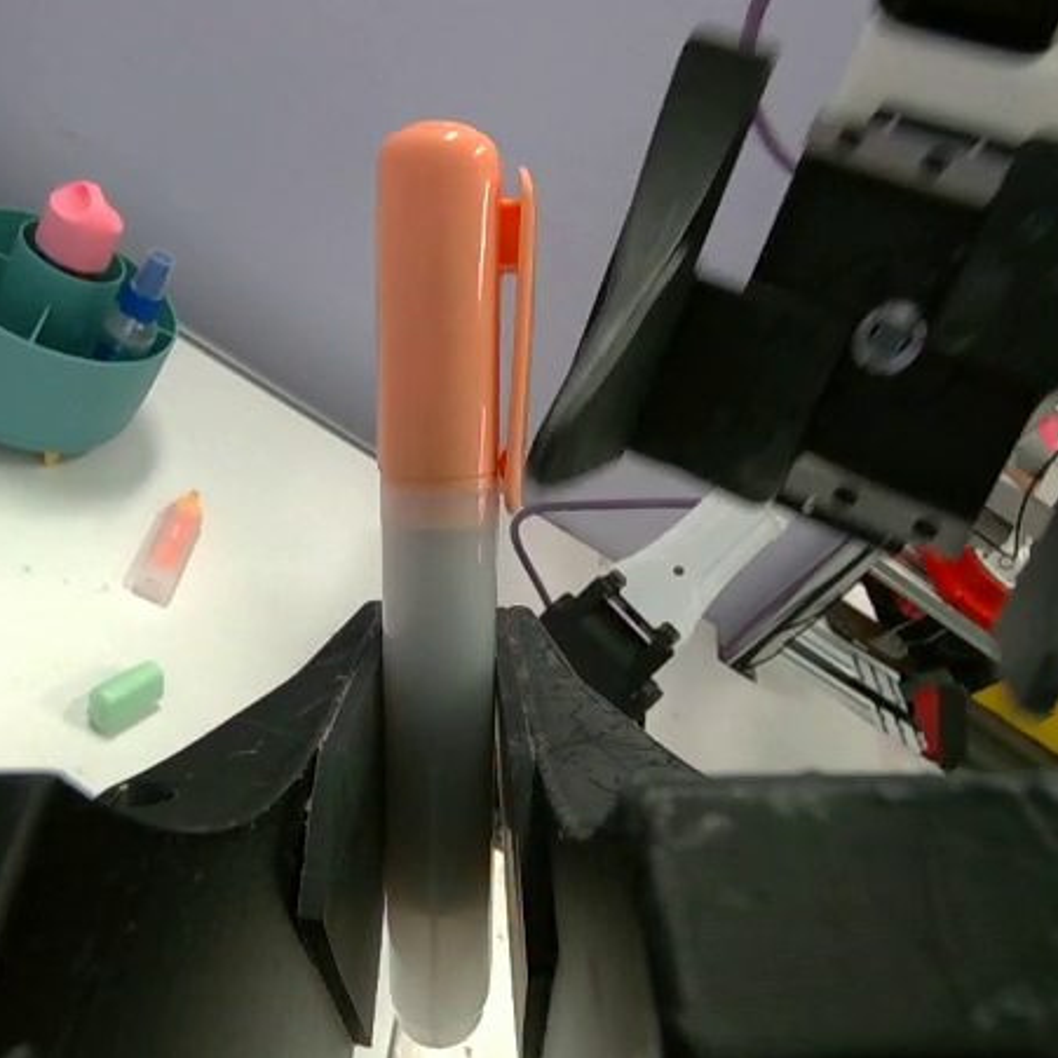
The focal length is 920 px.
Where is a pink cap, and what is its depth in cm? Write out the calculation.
Location: (78, 235)
Endpoints: (65, 269), (98, 186)
Apparent size = sqrt((98 - 65)^2 + (269 - 186)^2) = 89 px
Actual size: about 5.1 cm
Depth = focal length * actual size / apparent size = 920 * 5.1 / 89 = 52.7 cm
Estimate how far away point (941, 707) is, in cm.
102.0
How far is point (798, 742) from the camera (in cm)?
89.5
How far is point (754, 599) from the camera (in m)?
0.917
